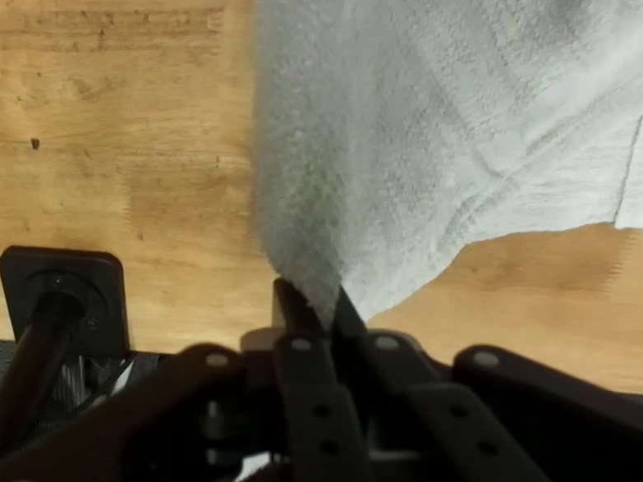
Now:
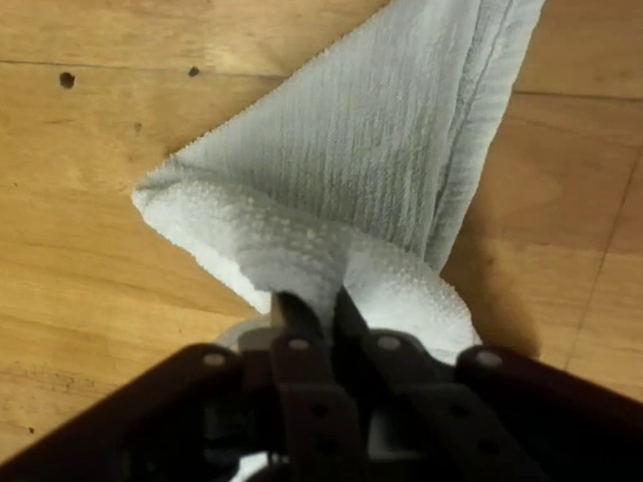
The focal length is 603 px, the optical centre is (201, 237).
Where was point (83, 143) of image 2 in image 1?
out of view
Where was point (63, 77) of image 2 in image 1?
out of view
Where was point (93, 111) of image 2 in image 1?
out of view
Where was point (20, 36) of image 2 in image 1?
out of view
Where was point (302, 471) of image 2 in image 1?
on the gripper
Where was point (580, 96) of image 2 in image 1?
out of view
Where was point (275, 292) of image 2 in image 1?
on the gripper
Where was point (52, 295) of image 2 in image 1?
out of view
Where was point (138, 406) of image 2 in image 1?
on the gripper
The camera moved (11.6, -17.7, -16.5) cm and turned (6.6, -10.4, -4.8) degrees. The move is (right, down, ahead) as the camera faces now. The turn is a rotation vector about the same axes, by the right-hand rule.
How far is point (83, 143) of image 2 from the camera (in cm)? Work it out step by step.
Same point in image 1: out of view, so can't triangulate
Depth by eye ≈ 36.1 cm
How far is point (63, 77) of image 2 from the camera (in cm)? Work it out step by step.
Same point in image 1: out of view, so can't triangulate
Depth by eye ≈ 34.5 cm
